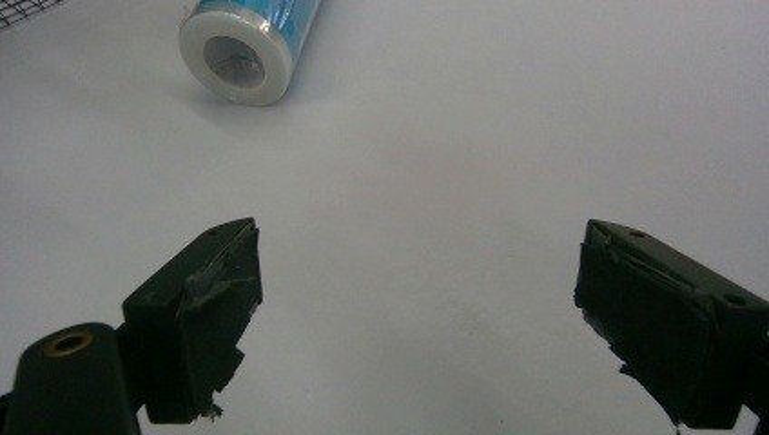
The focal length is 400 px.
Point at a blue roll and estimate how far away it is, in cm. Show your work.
Position in the image: (242, 35)
Edge pixels: (182, 52), (300, 52)
Apparent size = 300 - 182 = 118 px
True size: about 6.3 cm
Depth = focal length * true size / apparent size = 400 * 6.3 / 118 = 21.4 cm
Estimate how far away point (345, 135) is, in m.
0.23
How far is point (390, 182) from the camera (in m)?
0.21
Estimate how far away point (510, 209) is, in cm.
19.7
